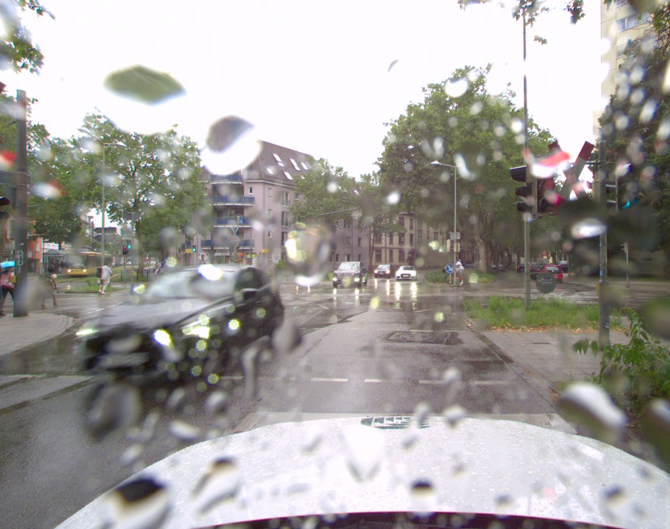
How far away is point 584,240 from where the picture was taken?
121 ft

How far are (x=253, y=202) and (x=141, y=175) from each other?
18.7 metres

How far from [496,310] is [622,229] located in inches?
1081

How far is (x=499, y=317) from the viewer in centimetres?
947

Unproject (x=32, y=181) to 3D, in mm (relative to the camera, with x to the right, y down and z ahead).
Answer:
(-5749, -1584, 8859)

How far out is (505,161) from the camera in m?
6.84

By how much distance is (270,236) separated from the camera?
56.3 metres

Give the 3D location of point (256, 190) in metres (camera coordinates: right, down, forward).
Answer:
(-9.71, -9.38, 55.20)

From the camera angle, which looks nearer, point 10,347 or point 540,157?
point 540,157

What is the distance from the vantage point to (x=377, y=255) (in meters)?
75.7

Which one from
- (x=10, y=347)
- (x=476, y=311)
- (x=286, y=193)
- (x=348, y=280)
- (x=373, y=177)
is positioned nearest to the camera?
(x=10, y=347)

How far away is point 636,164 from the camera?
6.03 meters

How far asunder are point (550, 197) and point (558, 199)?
193 millimetres

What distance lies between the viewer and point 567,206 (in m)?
6.54

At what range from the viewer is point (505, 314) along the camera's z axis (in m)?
9.82

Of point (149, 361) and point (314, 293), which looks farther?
point (314, 293)

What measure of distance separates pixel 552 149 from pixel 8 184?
10.1 meters

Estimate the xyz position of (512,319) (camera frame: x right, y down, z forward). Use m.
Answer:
(4.13, 1.25, 9.22)

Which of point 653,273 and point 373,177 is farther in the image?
point 373,177

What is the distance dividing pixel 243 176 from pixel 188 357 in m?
52.0

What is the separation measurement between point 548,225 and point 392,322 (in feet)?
14.4

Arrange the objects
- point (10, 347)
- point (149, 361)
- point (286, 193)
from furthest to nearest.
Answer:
point (286, 193) → point (10, 347) → point (149, 361)

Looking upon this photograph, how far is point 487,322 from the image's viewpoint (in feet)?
29.6
